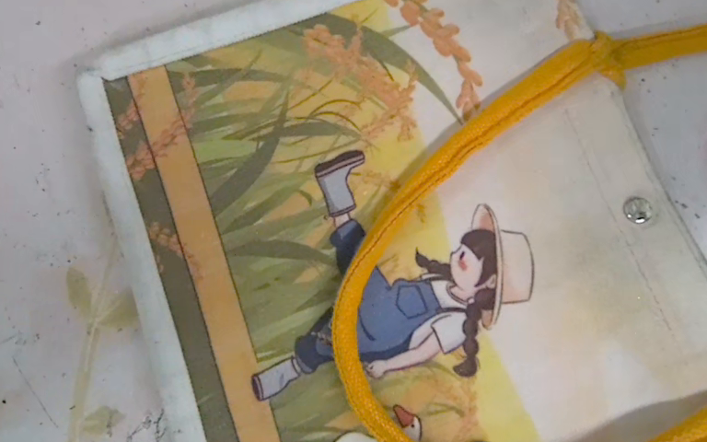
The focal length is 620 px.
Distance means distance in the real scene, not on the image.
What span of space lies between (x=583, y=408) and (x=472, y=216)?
0.091 m

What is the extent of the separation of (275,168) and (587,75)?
0.161 meters

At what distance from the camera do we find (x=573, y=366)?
29.8 cm

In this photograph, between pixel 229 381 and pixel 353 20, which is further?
pixel 353 20

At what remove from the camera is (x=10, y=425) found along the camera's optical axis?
12.17 inches

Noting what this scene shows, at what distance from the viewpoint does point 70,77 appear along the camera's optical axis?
0.333 meters

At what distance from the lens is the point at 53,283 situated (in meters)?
0.319

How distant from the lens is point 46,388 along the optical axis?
311 mm

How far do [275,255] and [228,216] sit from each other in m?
0.029

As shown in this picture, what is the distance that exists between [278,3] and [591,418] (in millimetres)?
240

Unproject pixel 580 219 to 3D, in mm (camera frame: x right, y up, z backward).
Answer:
(107, 3, -306)

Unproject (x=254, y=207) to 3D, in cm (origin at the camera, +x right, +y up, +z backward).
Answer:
(-5.0, 0.8, -30.6)

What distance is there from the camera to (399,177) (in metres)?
0.310

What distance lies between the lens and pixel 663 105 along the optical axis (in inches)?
12.58

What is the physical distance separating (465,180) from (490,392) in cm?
9.1

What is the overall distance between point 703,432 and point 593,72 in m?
0.154

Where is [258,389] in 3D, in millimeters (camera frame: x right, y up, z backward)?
(-46, -71, -300)

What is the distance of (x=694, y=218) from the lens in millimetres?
314

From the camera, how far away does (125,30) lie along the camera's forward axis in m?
0.335
